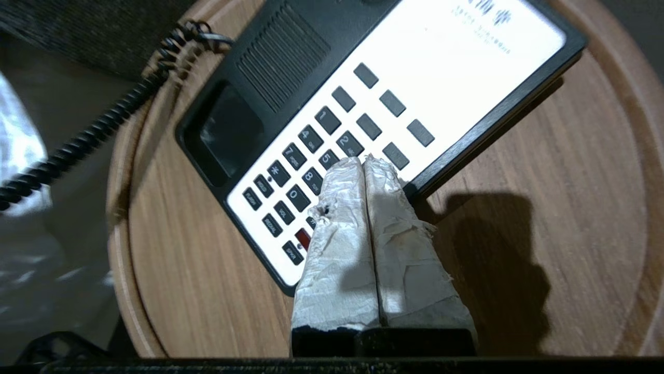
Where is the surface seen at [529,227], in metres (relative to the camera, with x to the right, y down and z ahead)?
(0.117, 0.023, 0.195)

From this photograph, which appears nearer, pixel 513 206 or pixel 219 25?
pixel 513 206

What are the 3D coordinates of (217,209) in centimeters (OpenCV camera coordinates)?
(-9.3, 1.6, 26.8)

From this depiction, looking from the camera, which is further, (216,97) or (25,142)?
(25,142)

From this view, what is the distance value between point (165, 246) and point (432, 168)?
0.775ft

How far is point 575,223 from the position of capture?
0.615ft

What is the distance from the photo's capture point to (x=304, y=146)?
201mm

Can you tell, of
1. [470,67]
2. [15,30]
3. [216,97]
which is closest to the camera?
[470,67]

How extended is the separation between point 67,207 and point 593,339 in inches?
23.92

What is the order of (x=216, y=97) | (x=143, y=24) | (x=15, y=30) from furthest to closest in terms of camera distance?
(x=143, y=24), (x=15, y=30), (x=216, y=97)

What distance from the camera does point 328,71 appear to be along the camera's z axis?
0.188 metres

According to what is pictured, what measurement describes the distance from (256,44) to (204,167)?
92 millimetres

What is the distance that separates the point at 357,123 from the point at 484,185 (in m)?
0.089

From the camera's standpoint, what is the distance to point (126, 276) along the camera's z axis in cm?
29.5

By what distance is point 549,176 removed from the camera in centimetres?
19.3

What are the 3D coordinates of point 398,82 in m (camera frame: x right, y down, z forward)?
(0.034, -0.055, 0.173)

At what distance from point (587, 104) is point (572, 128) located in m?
0.015

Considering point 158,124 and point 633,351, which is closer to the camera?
point 633,351

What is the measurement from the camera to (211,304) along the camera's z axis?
269 mm

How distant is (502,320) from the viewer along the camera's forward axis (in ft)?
0.655

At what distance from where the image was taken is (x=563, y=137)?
191 mm

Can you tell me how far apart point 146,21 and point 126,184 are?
26.6 cm

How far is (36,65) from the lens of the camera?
1.265ft
